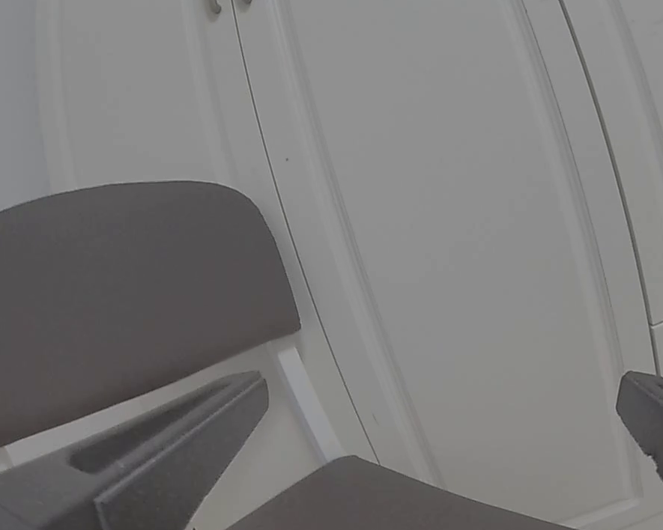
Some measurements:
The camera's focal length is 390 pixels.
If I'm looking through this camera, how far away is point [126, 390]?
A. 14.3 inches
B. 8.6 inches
A
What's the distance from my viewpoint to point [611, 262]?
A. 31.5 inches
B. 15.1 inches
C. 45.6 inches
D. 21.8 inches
B
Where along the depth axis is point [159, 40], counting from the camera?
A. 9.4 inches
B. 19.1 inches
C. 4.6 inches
B
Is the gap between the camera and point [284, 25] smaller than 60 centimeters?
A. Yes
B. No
A
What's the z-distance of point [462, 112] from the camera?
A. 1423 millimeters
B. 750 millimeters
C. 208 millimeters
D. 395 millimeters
D
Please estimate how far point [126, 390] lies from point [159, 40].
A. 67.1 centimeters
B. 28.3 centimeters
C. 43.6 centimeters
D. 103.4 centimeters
C
